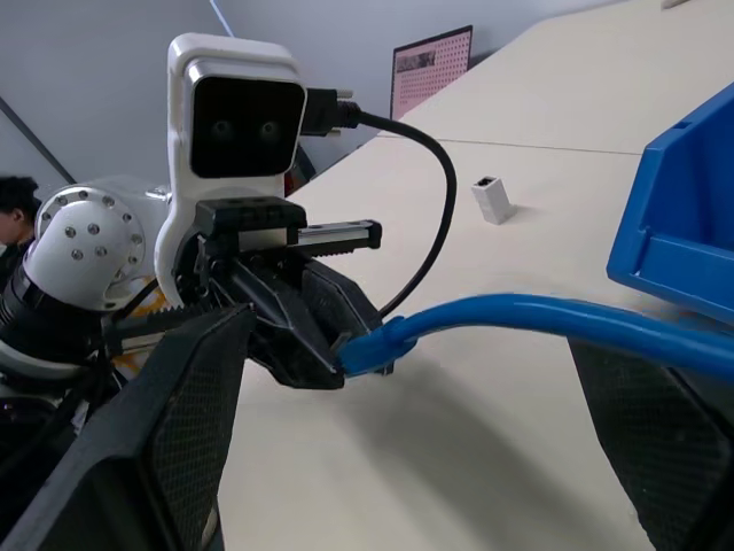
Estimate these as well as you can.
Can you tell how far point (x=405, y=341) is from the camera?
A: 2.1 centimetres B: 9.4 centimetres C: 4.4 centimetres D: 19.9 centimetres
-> B
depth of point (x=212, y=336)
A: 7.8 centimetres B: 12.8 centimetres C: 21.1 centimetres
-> A
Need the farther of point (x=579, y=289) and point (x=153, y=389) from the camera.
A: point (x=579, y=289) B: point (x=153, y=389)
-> A
